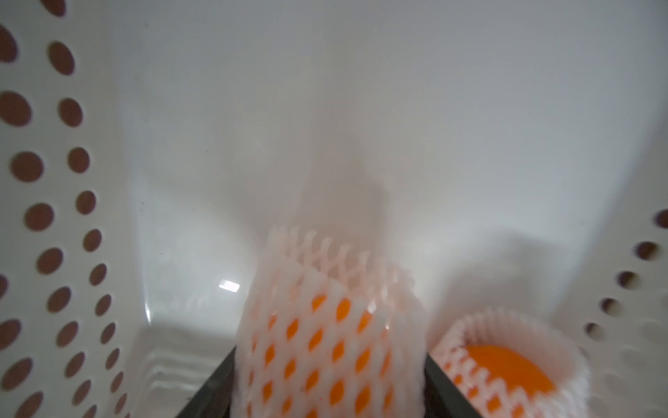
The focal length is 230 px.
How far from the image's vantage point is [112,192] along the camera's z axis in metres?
0.097

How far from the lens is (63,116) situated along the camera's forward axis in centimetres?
7.8

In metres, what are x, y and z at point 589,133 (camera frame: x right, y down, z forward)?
(0.116, -0.034, 0.104)

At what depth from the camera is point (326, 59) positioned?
3.66 inches

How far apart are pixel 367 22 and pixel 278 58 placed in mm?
36

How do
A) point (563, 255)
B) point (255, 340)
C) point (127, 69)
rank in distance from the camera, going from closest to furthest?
point (255, 340) → point (127, 69) → point (563, 255)

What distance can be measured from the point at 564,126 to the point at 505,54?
42mm

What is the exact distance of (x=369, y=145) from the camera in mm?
103

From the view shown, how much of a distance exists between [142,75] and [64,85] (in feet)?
0.075

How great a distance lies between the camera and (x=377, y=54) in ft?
0.305

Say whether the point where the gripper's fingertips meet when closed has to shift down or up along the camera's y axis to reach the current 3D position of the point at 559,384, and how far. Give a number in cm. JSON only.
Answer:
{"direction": "down", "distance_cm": 1.8}

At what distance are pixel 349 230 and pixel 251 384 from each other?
0.231 feet

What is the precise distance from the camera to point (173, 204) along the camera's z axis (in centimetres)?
10.8

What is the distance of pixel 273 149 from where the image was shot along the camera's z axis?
0.102m

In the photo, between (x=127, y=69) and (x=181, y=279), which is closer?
(x=127, y=69)

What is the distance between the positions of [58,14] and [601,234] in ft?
0.745

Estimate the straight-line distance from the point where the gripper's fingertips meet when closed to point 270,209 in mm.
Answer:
62

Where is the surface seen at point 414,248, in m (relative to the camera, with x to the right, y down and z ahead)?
(0.044, 0.016, 0.119)

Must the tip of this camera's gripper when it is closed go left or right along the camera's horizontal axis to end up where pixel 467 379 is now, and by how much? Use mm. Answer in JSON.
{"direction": "right", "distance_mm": 63}

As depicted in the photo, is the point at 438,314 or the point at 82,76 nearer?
the point at 82,76

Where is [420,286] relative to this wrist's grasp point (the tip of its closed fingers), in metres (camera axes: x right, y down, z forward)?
(0.050, -0.014, 0.031)

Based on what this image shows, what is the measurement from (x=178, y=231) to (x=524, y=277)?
0.178m

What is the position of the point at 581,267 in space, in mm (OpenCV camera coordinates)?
(126, 24, 116)

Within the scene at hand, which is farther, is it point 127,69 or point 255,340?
point 127,69

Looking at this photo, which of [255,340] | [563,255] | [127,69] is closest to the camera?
[255,340]

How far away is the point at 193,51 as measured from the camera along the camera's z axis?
90mm

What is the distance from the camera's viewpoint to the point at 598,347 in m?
0.108
